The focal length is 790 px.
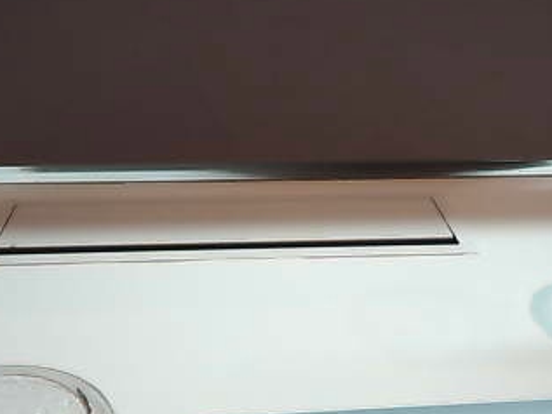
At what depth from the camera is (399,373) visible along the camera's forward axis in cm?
48.7

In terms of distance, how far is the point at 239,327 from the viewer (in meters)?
0.532

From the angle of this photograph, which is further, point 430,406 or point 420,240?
point 420,240

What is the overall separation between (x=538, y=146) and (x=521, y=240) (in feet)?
0.475

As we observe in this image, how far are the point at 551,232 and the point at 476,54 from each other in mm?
173

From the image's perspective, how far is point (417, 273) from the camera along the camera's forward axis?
1.969ft

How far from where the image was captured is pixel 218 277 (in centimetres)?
59.3

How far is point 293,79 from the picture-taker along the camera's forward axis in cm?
71.0

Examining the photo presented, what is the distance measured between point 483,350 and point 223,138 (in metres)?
0.328

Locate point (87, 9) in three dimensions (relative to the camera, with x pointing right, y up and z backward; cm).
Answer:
(-15.7, 16.5, -66.7)

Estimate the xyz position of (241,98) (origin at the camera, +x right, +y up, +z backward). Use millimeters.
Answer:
(-31, 98, -715)

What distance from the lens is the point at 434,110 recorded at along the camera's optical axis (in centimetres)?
73.4

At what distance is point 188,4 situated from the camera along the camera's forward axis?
2.199 feet

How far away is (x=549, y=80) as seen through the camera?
28.64 inches

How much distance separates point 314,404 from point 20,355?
0.188 metres

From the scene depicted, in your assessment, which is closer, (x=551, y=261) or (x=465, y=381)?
(x=465, y=381)

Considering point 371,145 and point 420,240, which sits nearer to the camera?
point 420,240

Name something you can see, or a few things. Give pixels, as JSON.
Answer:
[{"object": "cable hatch", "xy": [222, 227]}]
